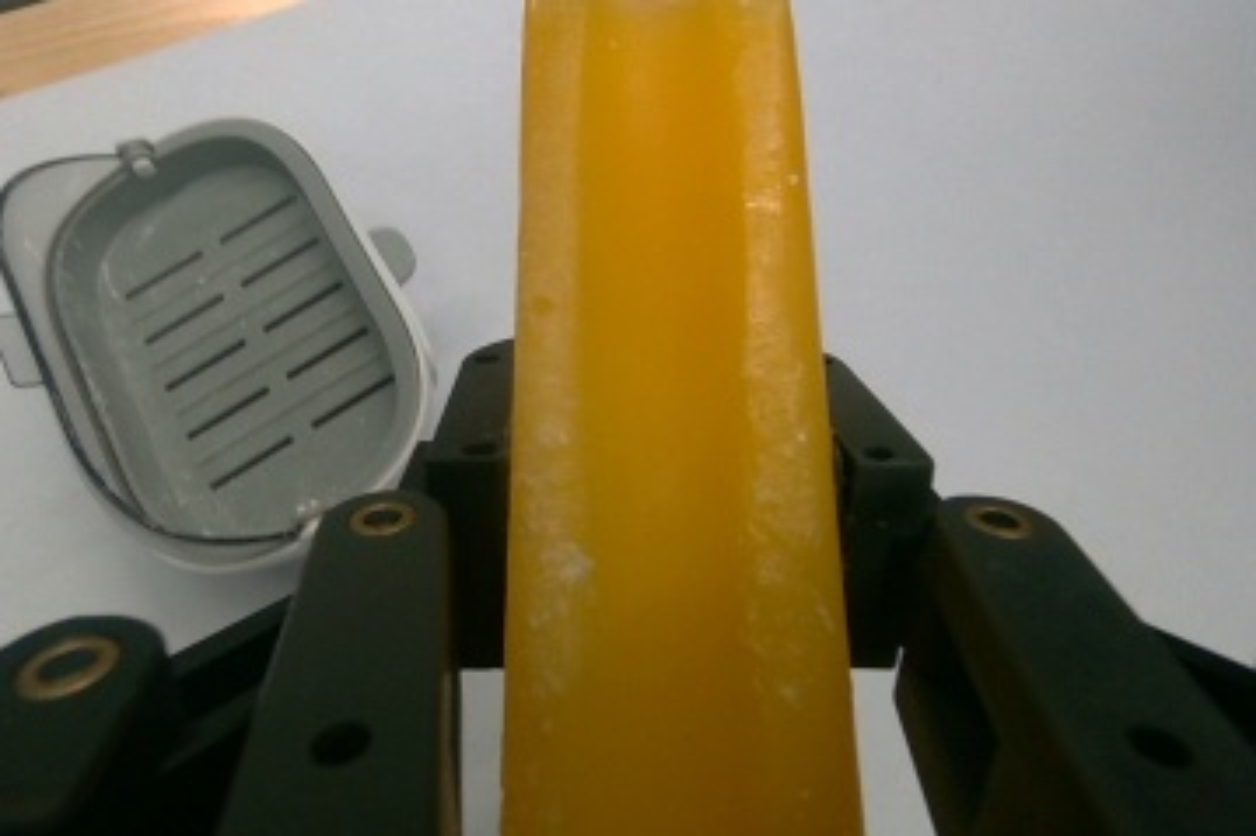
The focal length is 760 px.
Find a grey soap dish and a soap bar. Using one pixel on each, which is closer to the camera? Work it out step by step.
Grey soap dish: at (215, 334), depth ≈ 21.2 cm
Soap bar: at (676, 655), depth ≈ 6.9 cm
Depths: 6.9 < 21.2
Answer: soap bar
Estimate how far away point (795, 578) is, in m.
0.071
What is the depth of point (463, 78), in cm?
29.1
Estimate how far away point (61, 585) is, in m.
0.215
